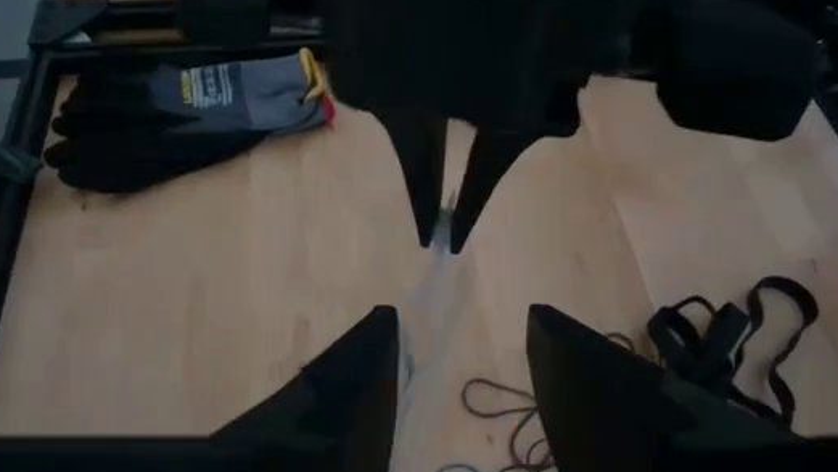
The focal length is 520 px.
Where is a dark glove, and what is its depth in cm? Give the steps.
Location: (151, 124)
Edge pixels: (64, 138), (329, 107)
Span in the image = sqrt((329 - 64)**2 + (138 - 107)**2) = 267 px
Physical span ~ 21.5 cm
Distance from the camera = focal length * physical span / span in the image = 520 * 21.5 / 267 = 41.9 cm
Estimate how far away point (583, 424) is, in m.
0.081
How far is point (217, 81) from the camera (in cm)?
45.1
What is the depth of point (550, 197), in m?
0.438
